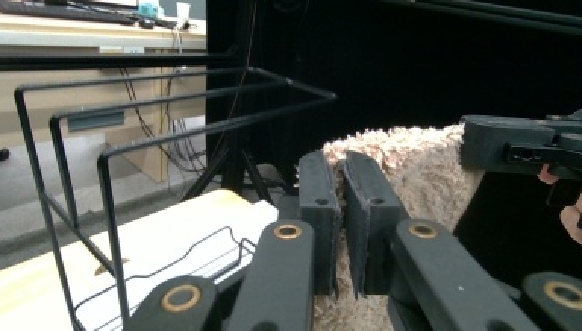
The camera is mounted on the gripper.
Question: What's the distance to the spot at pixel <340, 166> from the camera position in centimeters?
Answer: In camera coordinates, the spot at pixel <340, 166> has a depth of 10.4 cm.

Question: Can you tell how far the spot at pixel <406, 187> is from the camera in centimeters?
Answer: From the viewpoint of this photo, the spot at pixel <406, 187> is 15.1 cm away.

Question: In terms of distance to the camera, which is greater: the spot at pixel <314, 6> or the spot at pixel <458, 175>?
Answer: Given the spot at pixel <314, 6> and the spot at pixel <458, 175>, the farther one from the lens is the spot at pixel <314, 6>.

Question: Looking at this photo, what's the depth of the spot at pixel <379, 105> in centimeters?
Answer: The spot at pixel <379, 105> appears at a camera distance of 120.2 cm.

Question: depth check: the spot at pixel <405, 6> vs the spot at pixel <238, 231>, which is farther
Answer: Of the spot at pixel <405, 6> and the spot at pixel <238, 231>, the camera is farther from the spot at pixel <405, 6>.

